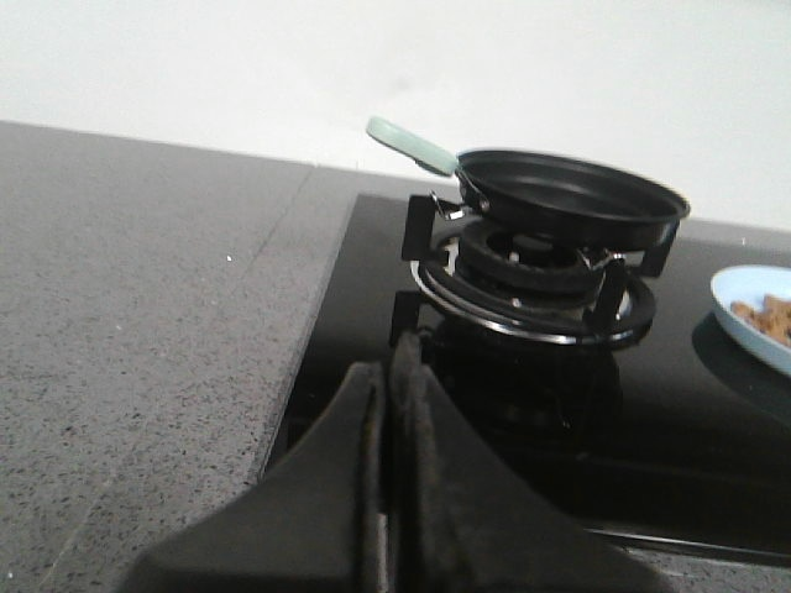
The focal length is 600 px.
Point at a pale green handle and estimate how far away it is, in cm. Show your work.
Location: (433, 157)
Endpoints: (367, 124), (455, 169)
Apparent size = √((455 − 367)² + (169 − 124)²) = 99 px
Physical size ≈ 6.3 cm
Distance from the camera = focal length × physical size / apparent size = 600 × 6.3 / 99 = 38.2 cm
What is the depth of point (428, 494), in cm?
7.5
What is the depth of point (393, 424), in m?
0.112
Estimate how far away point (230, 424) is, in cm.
29.0
